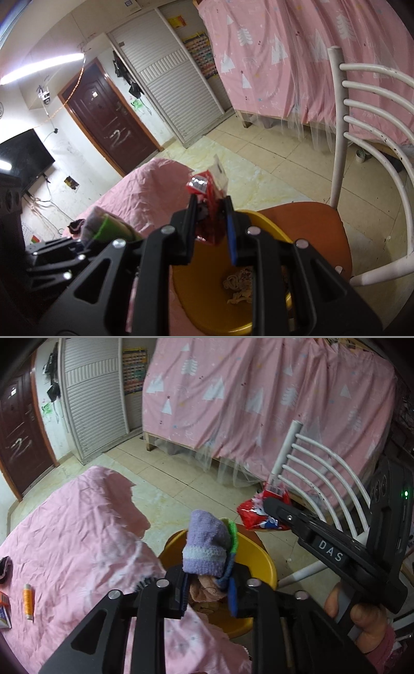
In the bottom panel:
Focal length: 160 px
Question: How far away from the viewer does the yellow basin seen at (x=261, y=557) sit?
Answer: 31.4 cm.

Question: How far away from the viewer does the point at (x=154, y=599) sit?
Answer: 6.3 cm.

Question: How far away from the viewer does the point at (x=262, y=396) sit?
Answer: 83.6 cm.

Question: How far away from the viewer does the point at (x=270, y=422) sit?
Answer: 92.3 cm.

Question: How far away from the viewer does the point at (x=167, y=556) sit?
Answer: 30.1 cm.

